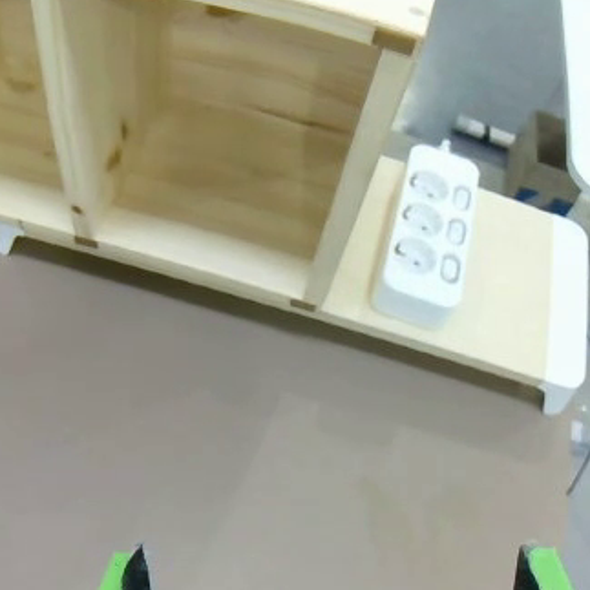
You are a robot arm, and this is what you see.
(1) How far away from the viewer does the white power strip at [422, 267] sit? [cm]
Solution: 53.5 centimeters.
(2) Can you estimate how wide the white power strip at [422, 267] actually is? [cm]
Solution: 6.9 centimeters.
